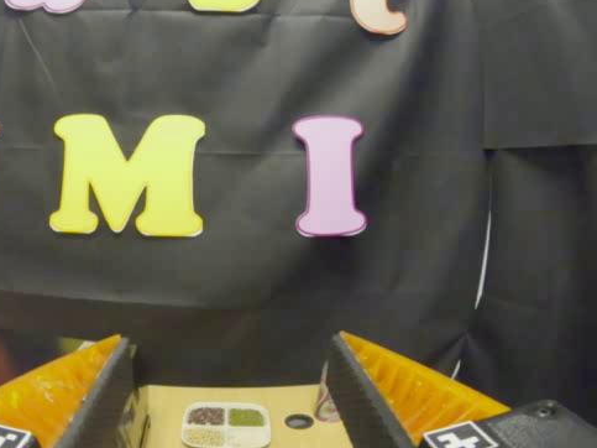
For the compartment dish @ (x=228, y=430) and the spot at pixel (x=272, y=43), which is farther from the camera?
The spot at pixel (x=272, y=43) is more distant.
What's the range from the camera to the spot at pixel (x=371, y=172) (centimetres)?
Looks like 92.3 cm.
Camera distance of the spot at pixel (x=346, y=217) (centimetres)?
I'd say 91.7 cm.
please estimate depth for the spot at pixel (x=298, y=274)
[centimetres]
Looks like 90.7 cm.
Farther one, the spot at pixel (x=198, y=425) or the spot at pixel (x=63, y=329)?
My answer is the spot at pixel (x=63, y=329).
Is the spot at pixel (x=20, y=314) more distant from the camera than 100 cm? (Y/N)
N
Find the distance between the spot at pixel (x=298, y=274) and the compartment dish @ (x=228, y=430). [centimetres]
About 42.7 cm.
